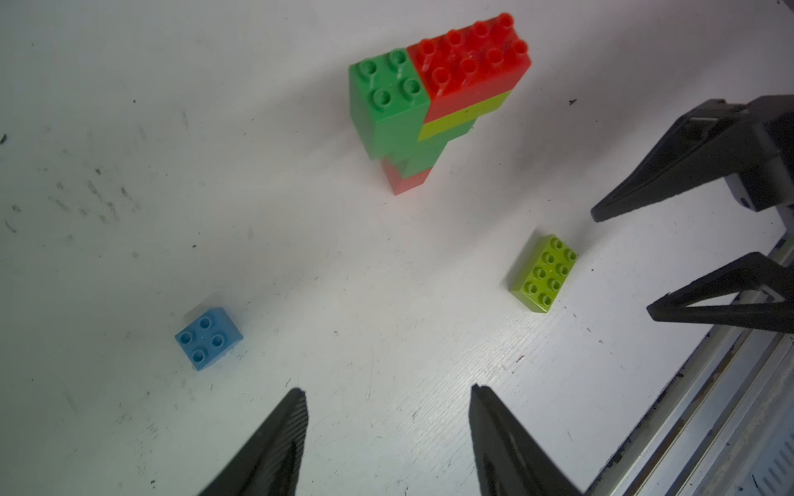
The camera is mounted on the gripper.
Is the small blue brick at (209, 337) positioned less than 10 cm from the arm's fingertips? no
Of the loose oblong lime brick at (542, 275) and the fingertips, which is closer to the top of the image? the loose oblong lime brick at (542, 275)
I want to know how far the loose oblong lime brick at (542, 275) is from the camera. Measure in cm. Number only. 25.7
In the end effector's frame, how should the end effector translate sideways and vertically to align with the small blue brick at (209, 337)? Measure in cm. left 13.9, down 6.7
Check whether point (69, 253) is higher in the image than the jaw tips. yes
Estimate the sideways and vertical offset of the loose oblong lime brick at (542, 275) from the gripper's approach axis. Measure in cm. right 13.8, down 5.2
